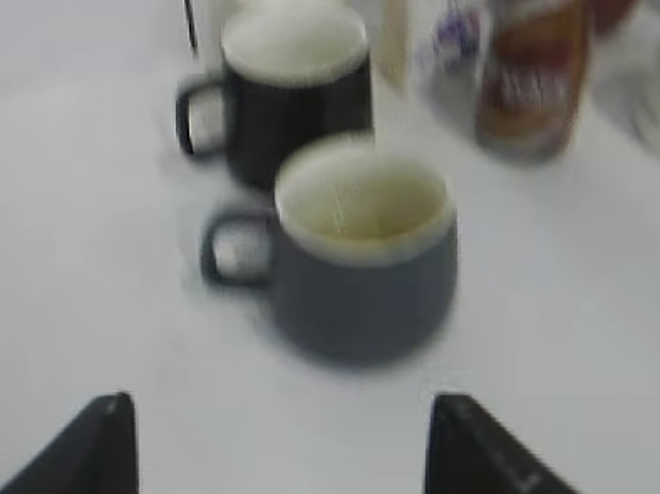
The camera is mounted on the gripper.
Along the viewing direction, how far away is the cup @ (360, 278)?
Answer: The camera is 0.332 meters from the cup @ (360, 278).
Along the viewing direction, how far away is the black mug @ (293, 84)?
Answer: The camera is 0.426 meters from the black mug @ (293, 84).
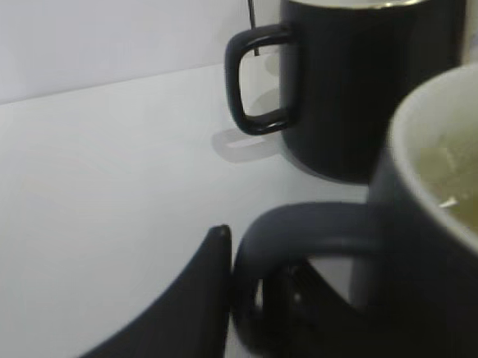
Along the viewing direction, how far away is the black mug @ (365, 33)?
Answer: The camera is 0.159 meters from the black mug @ (365, 33).
